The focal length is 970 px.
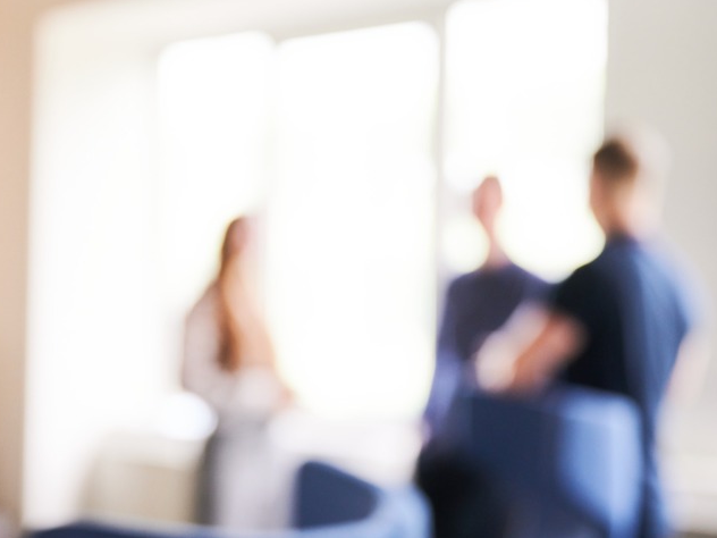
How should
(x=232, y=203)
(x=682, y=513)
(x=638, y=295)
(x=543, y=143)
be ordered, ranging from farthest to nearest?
(x=232, y=203) > (x=543, y=143) > (x=682, y=513) > (x=638, y=295)

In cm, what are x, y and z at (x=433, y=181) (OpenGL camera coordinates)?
(31, 36, -401)

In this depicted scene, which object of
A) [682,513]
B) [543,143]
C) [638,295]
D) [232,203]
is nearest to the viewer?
[638,295]

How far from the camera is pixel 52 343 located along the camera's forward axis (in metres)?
4.20

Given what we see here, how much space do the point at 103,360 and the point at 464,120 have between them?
1.97 m

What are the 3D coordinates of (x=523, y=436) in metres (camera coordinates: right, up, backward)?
(0.29, -0.29, -1.67)

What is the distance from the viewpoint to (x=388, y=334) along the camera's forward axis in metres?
4.13

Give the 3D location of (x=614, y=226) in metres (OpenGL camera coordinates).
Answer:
(0.61, 0.10, -2.29)

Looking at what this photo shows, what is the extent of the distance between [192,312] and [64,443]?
131cm

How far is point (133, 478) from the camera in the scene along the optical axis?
4331 mm

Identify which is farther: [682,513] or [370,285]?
[370,285]

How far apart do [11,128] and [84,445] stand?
1.44m

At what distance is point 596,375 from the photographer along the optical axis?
2.18 m

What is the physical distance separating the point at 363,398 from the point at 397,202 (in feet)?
2.83

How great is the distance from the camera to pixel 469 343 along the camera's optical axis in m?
3.33

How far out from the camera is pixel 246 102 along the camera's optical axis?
458 cm

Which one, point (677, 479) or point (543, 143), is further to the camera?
point (543, 143)

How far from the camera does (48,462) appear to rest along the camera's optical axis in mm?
4202

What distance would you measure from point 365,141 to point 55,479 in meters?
2.01

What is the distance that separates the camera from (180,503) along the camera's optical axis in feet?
13.7

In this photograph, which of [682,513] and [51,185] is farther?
[51,185]

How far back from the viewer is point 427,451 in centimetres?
322

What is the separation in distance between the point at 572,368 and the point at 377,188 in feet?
6.80
